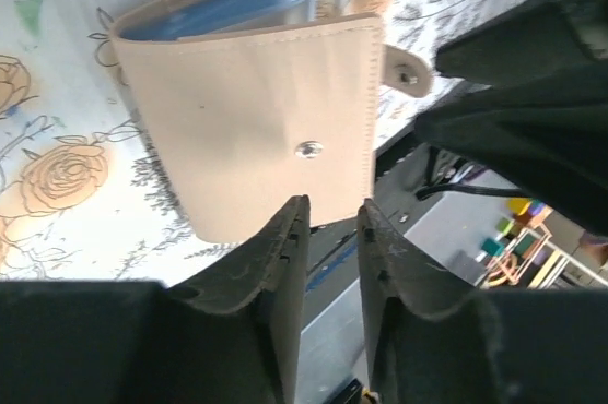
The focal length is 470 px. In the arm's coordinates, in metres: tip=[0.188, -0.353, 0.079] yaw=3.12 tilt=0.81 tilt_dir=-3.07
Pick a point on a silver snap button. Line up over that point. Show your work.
Silver snap button: pixel (311, 147)
Spot straight below the gripper: (266, 155)
Error right in the picture ≈ 0.014 m
Error up in the picture ≈ 0.000 m
Picture right, in the arm's axes = (cos(yaw), sin(yaw)) = (cos(3.12), sin(3.12)) = (-1.000, 0.022)
Picture up, in the arm's axes = (-sin(yaw), cos(yaw)) = (-0.022, -1.000)
Move = error right * picture right + error up * picture up = 0.014 * (-1.000, 0.022) + 0.000 * (-0.022, -1.000) = (-0.014, 0.000) m
Goal = tip + move = (0.188, -0.353) + (-0.014, 0.000) = (0.174, -0.353) m
Distance to move = sqrt((-0.014)^2 + 0.000^2) = 0.014 m
Lined up before moving (within 0.02 m)? 0.014 < 0.02, so yes
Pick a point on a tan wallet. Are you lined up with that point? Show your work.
Tan wallet: pixel (256, 98)
Spot straight below the gripper: (266, 155)
Error right in the picture ≈ 0.000 m
Error up in the picture ≈ 0.025 m
Picture right, in the arm's axes = (cos(yaw), sin(yaw)) = (cos(3.12), sin(3.12)) = (-1.000, 0.022)
Picture up, in the arm's axes = (-sin(yaw), cos(yaw)) = (-0.022, -1.000)
Move = error right * picture right + error up * picture up = 0.000 * (-1.000, 0.022) + 0.025 * (-0.022, -1.000) = (-0.001, -0.025) m
Goal = tip + move = (0.188, -0.353) + (-0.001, -0.025) = (0.187, -0.378) m
Distance to move = sqrt((-0.001)^2 + (-0.025)^2) = 0.025 m
Lined up (within 0.02 m)? 0.025 >= 0.02, so no
